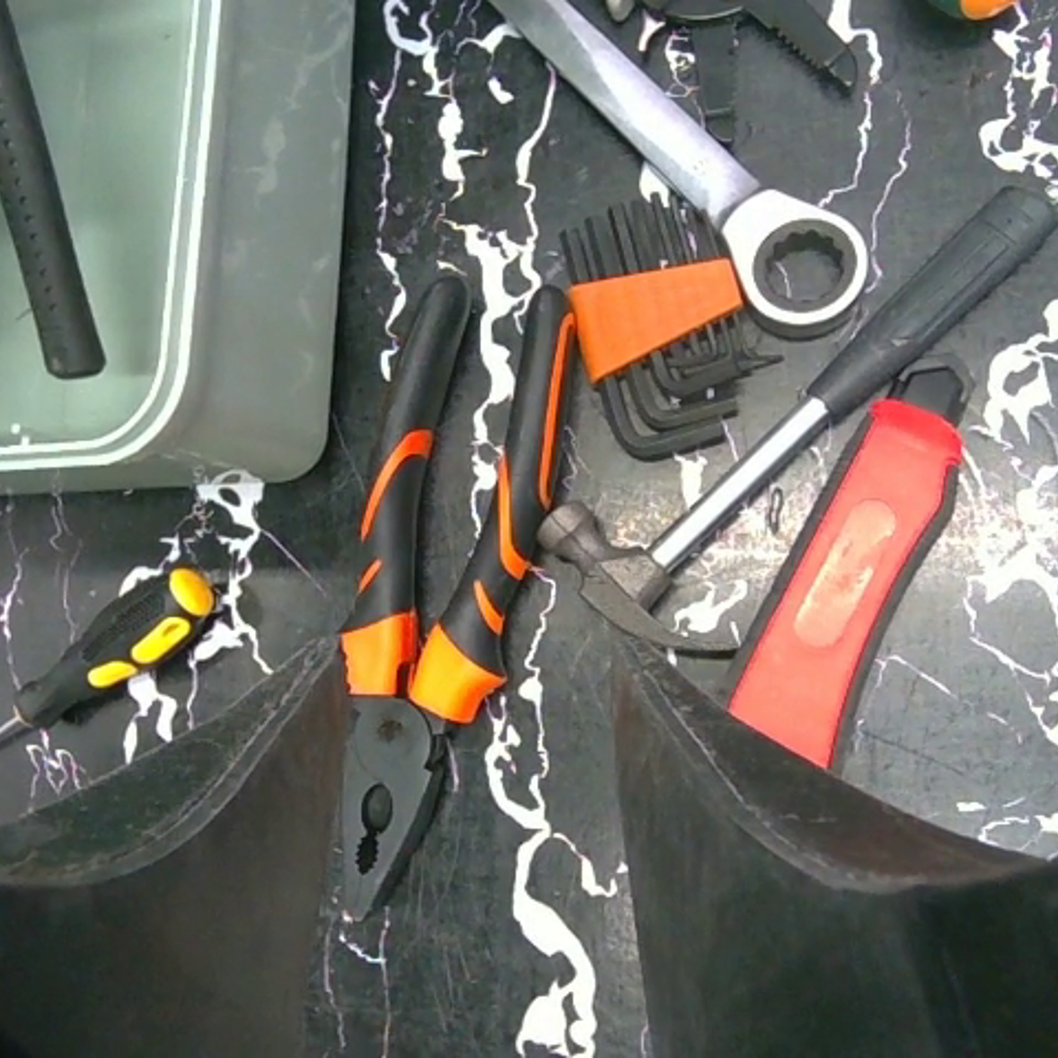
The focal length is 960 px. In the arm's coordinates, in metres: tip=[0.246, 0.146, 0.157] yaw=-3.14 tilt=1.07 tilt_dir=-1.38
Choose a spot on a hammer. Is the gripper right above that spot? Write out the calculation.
Hammer: at (624, 583)
Going straight down, the gripper lands at: (634, 677)
Offset right in the picture ≈ 0.001 m
Offset up in the picture ≈ 0.027 m
Picture right, in the arm's axes = (cos(yaw), sin(yaw)) = (cos(-3.14), sin(-3.14)) = (-1.000, -0.002)
Picture up, in the arm's axes = (-sin(yaw), cos(yaw)) = (0.002, -1.000)
Move = offset right * picture right + offset up * picture up = 0.001 * (-1.000, -0.002) + 0.027 * (0.002, -1.000) = (-0.001, -0.027) m
New position = tip + move = (0.246, 0.146) + (-0.001, -0.027) = (0.245, 0.119) m
Distance to move = sqrt((-0.001)^2 + (-0.027)^2) = 0.027 m
Lined up (within 0.02 m)? 0.027 >= 0.02, so no
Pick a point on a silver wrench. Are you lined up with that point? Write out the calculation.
Silver wrench: at (768, 221)
Going straight down, the gripper lands at: (634, 677)
Offset right in the picture ≈ 0.046 m
Offset up in the picture ≈ 0.132 m
Picture right, in the arm's axes = (cos(yaw), sin(yaw)) = (cos(-3.14), sin(-3.14)) = (-1.000, -0.002)
Picture up, in the arm's axes = (-sin(yaw), cos(yaw)) = (0.002, -1.000)
Move = offset right * picture right + offset up * picture up = 0.046 * (-1.000, -0.002) + 0.132 * (0.002, -1.000) = (-0.046, -0.132) m
New position = tip + move = (0.246, 0.146) + (-0.046, -0.132) = (0.200, 0.014) m
Distance to move = sqrt((-0.046)^2 + (-0.132)^2) = 0.140 m
Lined up (within 0.02 m)? 0.140 >= 0.02, so no
